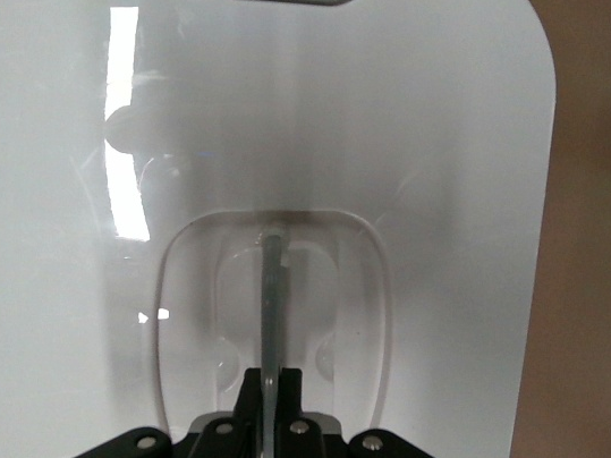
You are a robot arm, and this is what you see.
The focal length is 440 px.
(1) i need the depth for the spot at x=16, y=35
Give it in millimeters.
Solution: That's 148 millimeters.
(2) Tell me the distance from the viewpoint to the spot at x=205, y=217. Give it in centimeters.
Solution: The spot at x=205, y=217 sits about 17 centimeters away.
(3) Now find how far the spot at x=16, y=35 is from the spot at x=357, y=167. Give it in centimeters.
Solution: It comes to 13 centimeters.
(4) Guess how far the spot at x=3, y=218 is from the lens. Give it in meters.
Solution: It's 0.16 meters away.
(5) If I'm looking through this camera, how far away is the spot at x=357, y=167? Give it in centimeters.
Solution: Around 18 centimeters.
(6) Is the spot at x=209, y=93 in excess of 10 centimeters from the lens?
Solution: Yep
